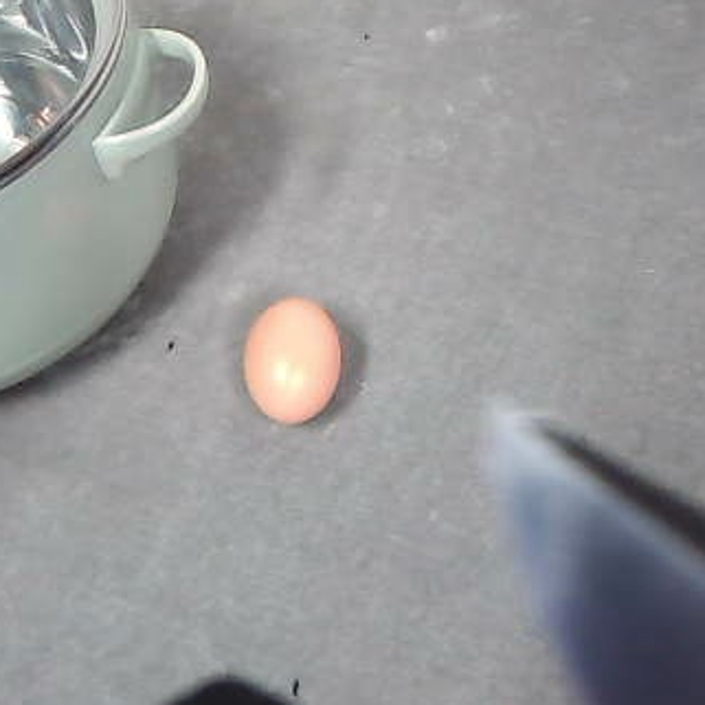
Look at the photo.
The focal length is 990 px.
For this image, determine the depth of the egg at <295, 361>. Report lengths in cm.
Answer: ~42.0cm
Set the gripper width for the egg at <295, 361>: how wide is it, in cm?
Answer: ~4.4cm
